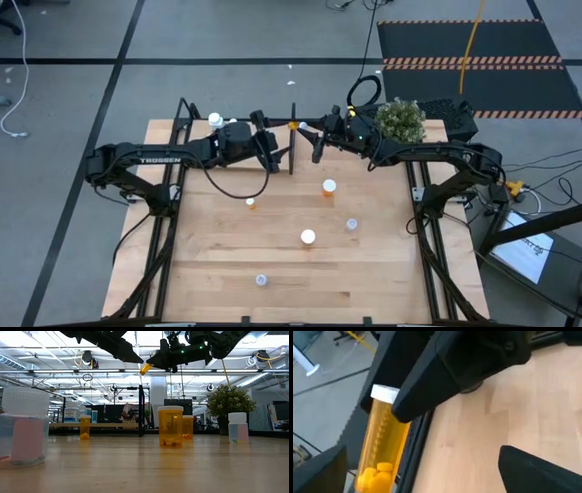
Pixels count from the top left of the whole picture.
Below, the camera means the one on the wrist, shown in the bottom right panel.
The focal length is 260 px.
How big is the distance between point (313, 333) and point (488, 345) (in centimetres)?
565.3

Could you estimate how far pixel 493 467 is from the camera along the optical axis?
16.21 inches

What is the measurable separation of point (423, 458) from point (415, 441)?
0.039 m

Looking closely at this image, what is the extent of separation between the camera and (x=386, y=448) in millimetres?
134

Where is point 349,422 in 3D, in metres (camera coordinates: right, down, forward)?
(-0.850, 0.099, 2.375)

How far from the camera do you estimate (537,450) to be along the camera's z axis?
39.9 centimetres

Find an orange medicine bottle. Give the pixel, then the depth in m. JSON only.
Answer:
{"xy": [380, 449], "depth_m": 0.133}

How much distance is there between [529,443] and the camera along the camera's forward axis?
0.412 metres

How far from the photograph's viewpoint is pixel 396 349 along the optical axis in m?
0.158

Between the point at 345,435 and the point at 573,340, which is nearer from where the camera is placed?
the point at 573,340

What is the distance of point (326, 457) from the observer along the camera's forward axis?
8.9 cm

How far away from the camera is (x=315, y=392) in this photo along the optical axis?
3369 millimetres

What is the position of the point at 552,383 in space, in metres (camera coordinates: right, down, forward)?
(0.194, -0.049, 0.476)

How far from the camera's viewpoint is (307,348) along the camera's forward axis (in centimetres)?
492.2

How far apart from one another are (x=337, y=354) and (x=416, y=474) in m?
4.009

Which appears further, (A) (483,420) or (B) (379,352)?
(A) (483,420)

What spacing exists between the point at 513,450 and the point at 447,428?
1.351 feet

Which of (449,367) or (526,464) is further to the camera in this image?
(449,367)
